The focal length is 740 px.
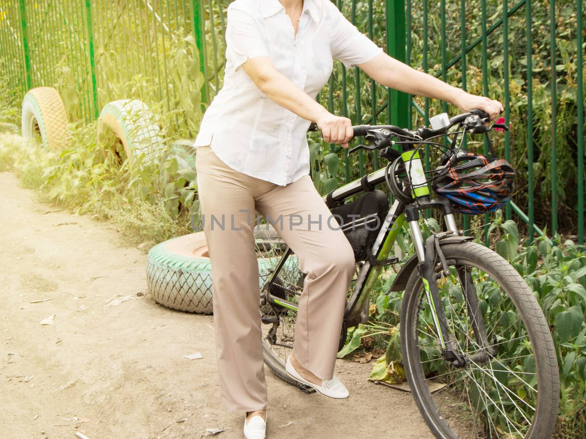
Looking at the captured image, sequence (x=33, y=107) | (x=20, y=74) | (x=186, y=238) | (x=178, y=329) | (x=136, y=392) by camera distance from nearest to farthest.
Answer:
(x=136, y=392) → (x=178, y=329) → (x=186, y=238) → (x=33, y=107) → (x=20, y=74)

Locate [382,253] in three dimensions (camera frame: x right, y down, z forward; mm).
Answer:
(355, 133, 2902)

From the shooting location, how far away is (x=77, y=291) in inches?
201

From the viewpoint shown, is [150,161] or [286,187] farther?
[150,161]

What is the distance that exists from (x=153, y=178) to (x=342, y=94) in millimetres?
2229

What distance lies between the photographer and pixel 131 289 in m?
5.01

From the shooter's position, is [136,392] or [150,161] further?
[150,161]

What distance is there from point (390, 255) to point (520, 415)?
107cm

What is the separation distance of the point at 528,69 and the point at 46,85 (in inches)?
302

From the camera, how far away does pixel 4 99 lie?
433 inches

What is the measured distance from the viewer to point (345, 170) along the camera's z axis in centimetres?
513

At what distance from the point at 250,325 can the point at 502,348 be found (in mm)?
1006

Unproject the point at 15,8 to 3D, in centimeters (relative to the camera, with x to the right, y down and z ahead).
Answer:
(-388, -296, 1029)

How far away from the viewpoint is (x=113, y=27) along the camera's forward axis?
738 cm

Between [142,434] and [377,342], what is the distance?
1327 millimetres

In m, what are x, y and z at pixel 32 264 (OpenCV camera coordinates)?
(-2.00, 0.35, 5.64)

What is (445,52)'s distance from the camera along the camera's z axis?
3.97 m

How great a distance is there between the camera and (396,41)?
13.3 feet

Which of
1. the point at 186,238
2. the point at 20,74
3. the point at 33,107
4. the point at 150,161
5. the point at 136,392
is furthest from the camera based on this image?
the point at 20,74

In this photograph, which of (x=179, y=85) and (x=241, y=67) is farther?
(x=179, y=85)

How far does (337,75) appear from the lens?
5.67 meters

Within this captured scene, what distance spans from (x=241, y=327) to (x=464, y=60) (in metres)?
1.88

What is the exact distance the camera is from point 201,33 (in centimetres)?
596
